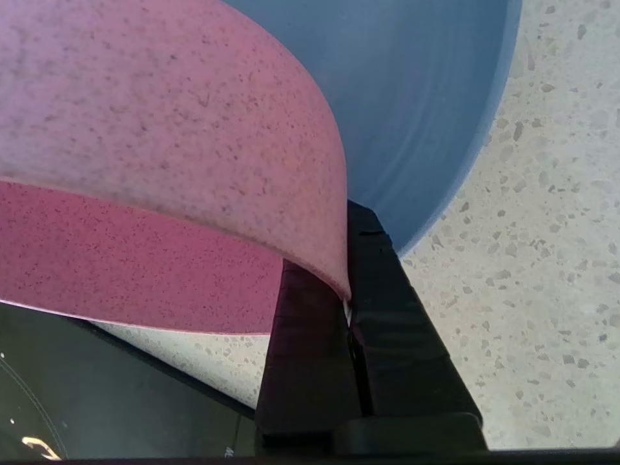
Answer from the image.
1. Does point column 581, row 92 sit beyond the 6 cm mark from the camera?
Yes
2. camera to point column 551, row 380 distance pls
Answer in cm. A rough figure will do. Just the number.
15
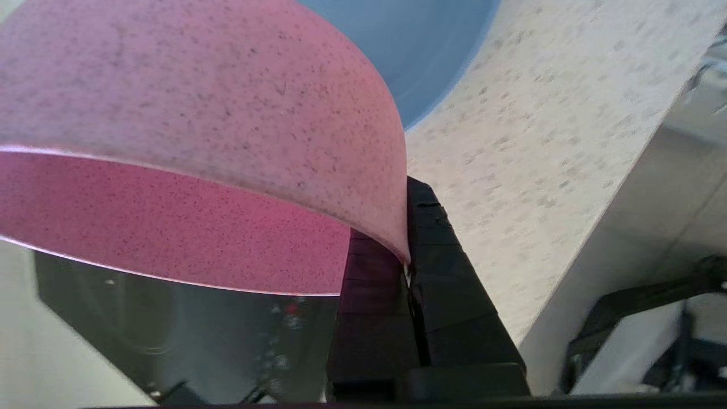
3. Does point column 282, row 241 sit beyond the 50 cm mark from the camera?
No
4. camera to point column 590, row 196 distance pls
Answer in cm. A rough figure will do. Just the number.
18
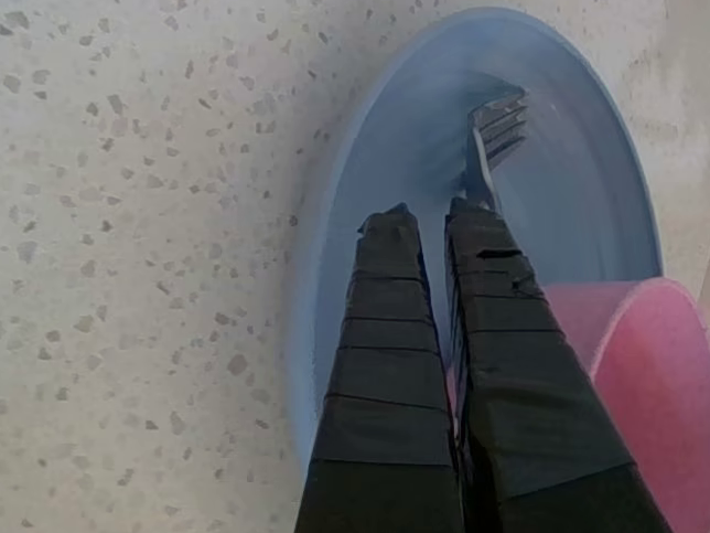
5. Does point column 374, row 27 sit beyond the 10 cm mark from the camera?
Yes
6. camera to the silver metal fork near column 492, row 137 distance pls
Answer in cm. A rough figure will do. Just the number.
24
